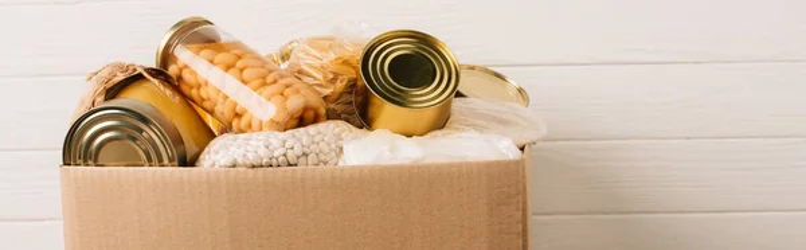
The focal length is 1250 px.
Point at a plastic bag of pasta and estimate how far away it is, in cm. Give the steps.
Position in the image: (329, 69)
Edge pixels: (306, 38), (363, 127)
Size in pixels = sqrt((363 - 306)**2 + (127 - 38)**2) = 106 px
Physical size ~ 9.1 cm
Distance from the camera = focal length * physical size / size in pixels = 1250 * 9.1 / 106 = 107.3 cm
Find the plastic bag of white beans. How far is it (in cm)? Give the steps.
Position in the image: (280, 147)
Edge pixels: (196, 160), (366, 132)
Size in pixels = sqrt((366 - 196)**2 + (160 - 132)**2) = 172 px
Physical size ~ 13.2 cm
Distance from the camera = focal length * physical size / size in pixels = 1250 * 13.2 / 172 = 95.9 cm
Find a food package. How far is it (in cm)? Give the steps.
Position in the image: (426, 148)
Edge pixels: (343, 149), (516, 147)
Size in pixels = sqrt((516 - 343)**2 + (149 - 147)**2) = 173 px
Physical size ~ 13.6 cm
Distance from the camera = focal length * physical size / size in pixels = 1250 * 13.6 / 173 = 98.3 cm
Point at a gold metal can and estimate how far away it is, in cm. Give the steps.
Position in the image: (149, 109)
Edge pixels: (66, 139), (202, 117)
Size in pixels = sqrt((202 - 66)**2 + (139 - 117)**2) = 138 px
Physical size ~ 10.9 cm
Distance from the camera = focal length * physical size / size in pixels = 1250 * 10.9 / 138 = 98.7 cm
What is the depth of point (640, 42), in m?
1.334
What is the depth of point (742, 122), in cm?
134.6
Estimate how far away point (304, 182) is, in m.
0.919
